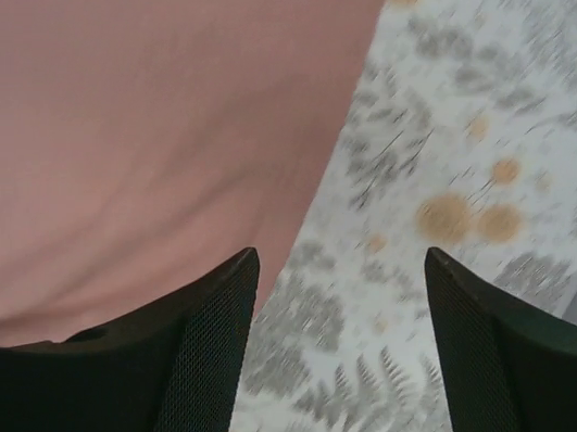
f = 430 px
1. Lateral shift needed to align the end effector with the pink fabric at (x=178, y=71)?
left 10.9 cm
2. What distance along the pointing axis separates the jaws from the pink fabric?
~16.4 cm
